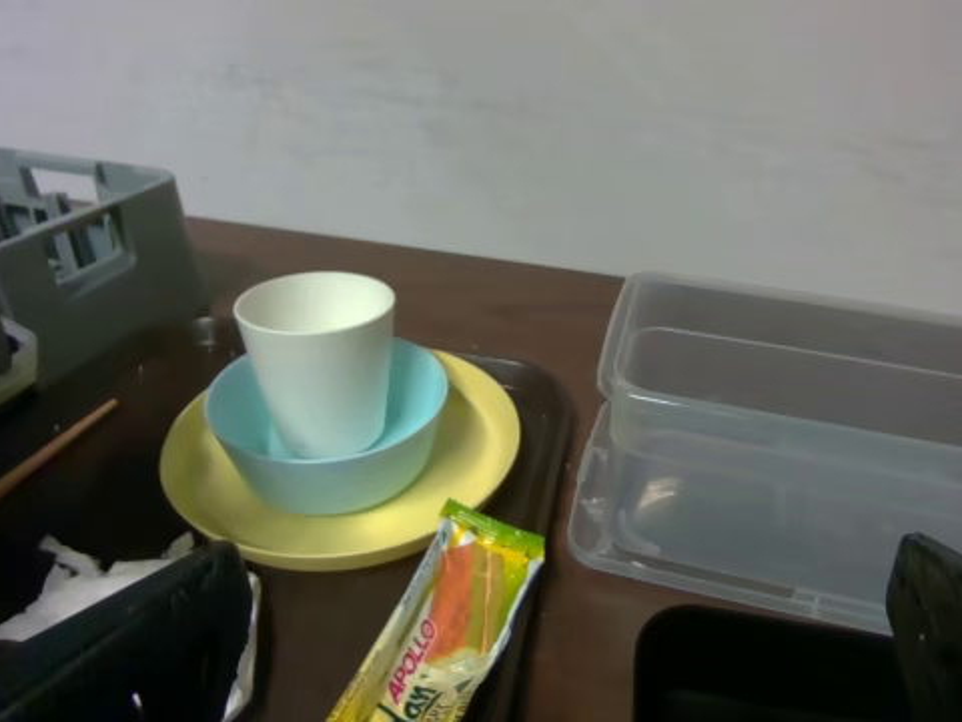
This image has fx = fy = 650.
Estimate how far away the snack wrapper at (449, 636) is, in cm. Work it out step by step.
Actual span ≈ 4.3 cm
Edges: (398, 608), (494, 661)
Span in pixels = √((494 − 398)² + (661 − 608)²) = 110 px
Depth = focal length × actual span ÷ span in pixels = 650 × 4.3 ÷ 110 = 25.4 cm
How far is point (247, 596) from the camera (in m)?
0.099
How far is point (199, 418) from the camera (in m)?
0.361
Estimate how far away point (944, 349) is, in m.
0.349
